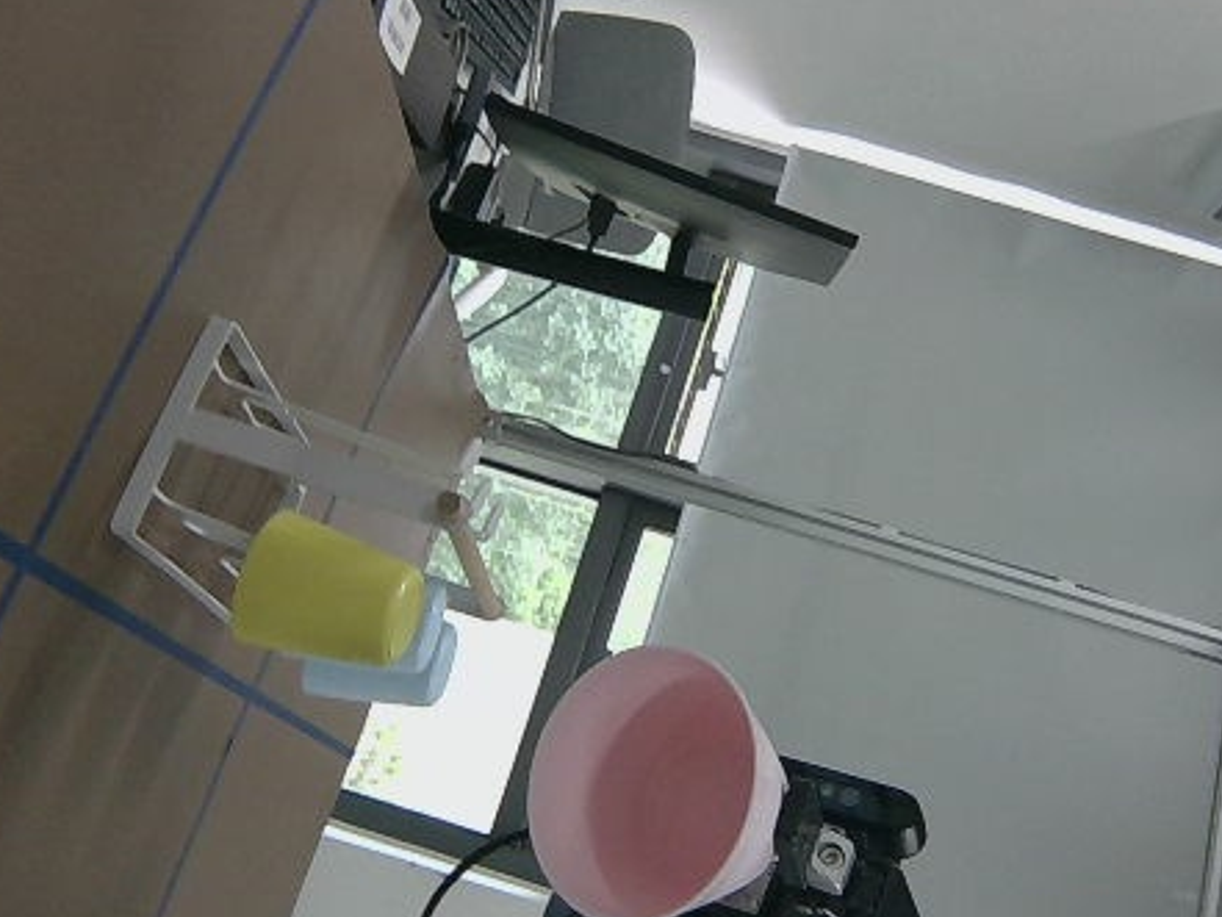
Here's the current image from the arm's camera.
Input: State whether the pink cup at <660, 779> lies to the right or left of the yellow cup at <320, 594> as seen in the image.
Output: right
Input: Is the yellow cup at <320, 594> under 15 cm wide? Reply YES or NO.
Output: YES
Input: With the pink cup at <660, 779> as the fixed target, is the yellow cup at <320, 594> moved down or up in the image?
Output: down
